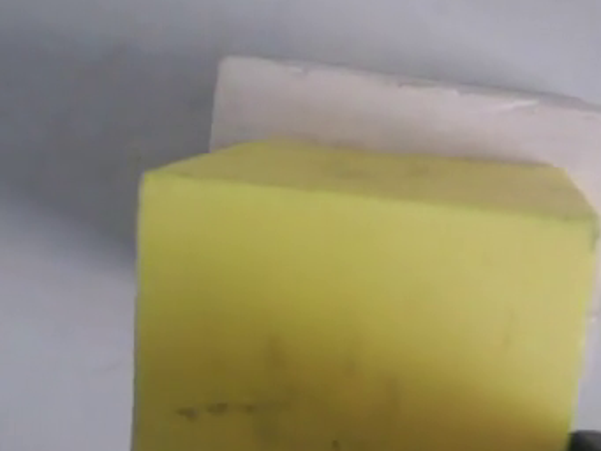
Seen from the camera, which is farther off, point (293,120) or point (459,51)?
point (459,51)

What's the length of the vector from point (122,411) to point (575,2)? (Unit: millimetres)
185 mm

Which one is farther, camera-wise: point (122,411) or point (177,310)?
point (122,411)

